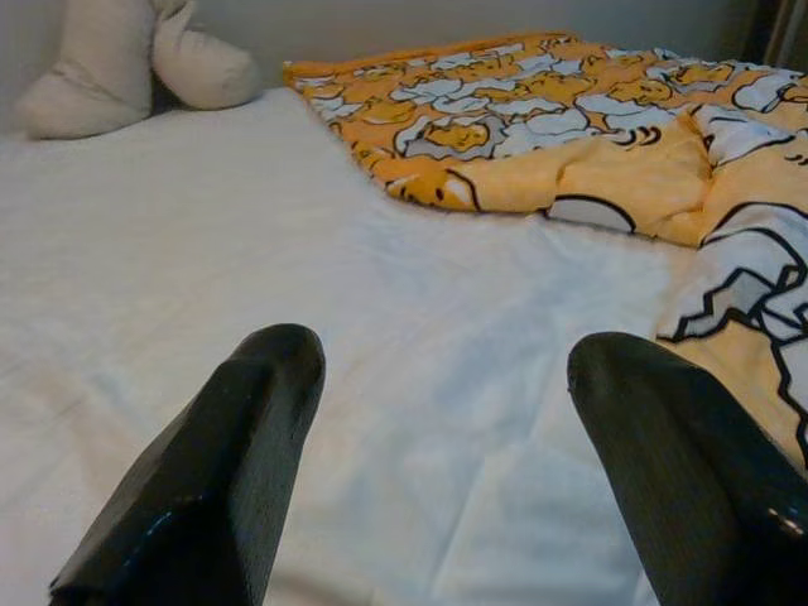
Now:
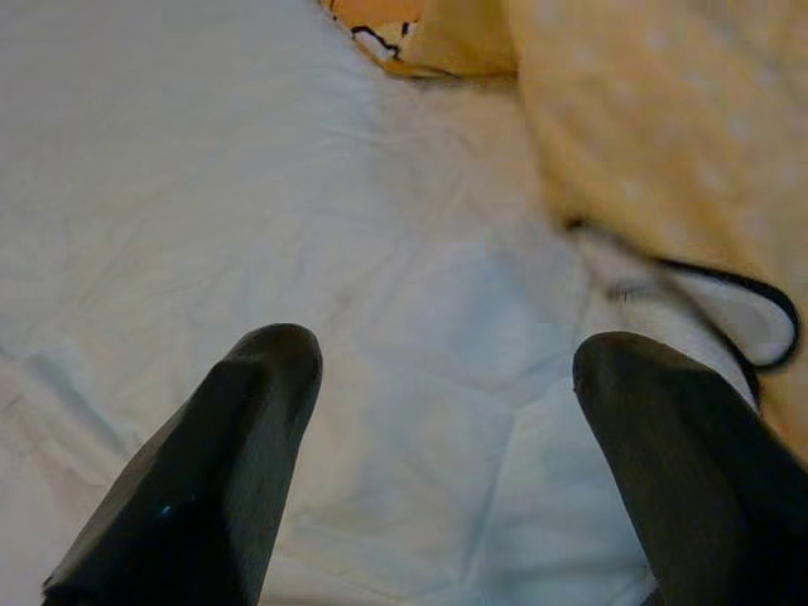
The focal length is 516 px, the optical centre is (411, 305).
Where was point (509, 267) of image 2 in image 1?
[490, 350]
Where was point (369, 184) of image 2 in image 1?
[386, 285]
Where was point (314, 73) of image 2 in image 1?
[351, 207]
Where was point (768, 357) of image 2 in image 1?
hidden
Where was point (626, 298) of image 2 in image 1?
hidden
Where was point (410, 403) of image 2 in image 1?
[403, 439]
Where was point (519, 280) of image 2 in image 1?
[497, 360]
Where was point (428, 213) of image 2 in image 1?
[431, 309]
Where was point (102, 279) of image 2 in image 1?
[157, 330]
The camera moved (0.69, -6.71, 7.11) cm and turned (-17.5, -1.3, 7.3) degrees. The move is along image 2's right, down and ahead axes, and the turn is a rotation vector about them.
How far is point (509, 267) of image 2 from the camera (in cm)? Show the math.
Same point in image 1: (490, 350)
Lens distortion: small
With the camera's turn undone = (490, 350) rotated by (17.5, 1.3, -7.3) degrees = (499, 179)
Shift in y = 179 - 267 = -88 px
Pixels from centre = 179 - 305 = -126 px
Depth = (focal length · move down - pixels from centre · move ahead) / shift = (516 · (-6.71) - (-126) · 7.11) / (-88) = (-3462.36 - (-895.86)) / (-88) = -2566.5 / (-88) = 29.2 cm
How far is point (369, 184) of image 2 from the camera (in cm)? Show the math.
Same point in image 1: (386, 285)
Lens distortion: small
With the camera's turn undone = (386, 285) rotated by (17.5, 1.3, -7.3) degrees = (384, 123)
Shift in y = 123 - 184 = -61 px
Pixels from centre = 123 - 305 = -182 px
Depth = (focal length · move down - pixels from centre · move ahead) / shift = (516 · (-6.71) - (-182) · 7.11) / (-61) = (-3462.36 - (-1294.02)) / (-61) = -2168.34 / (-61) = 35.5 cm
